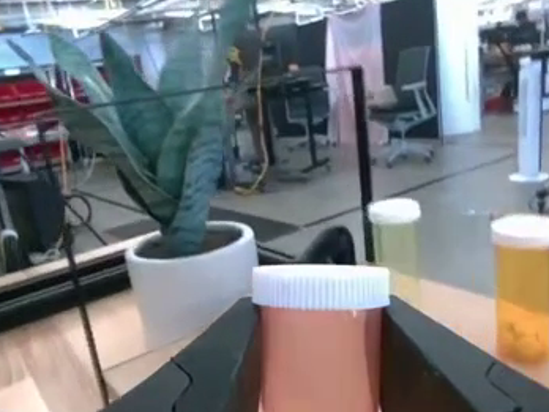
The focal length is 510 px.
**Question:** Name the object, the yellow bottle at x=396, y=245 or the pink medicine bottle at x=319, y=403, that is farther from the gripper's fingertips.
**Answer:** The yellow bottle

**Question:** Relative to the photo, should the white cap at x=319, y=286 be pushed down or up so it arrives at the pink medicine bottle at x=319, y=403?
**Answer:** Down

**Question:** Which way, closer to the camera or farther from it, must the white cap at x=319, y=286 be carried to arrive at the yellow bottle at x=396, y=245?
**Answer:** Farther

